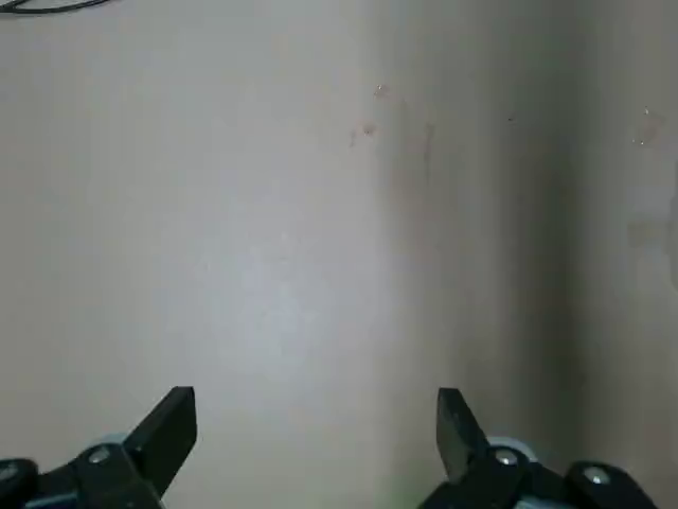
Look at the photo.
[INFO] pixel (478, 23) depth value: 521 mm
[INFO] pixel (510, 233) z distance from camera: 564 mm
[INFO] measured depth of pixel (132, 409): 614 mm
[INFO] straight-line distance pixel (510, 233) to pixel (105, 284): 574 mm
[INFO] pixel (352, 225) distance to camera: 566 mm
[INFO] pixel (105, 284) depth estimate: 584 mm
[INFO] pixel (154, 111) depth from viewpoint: 544 mm
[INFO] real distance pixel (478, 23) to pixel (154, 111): 438 mm
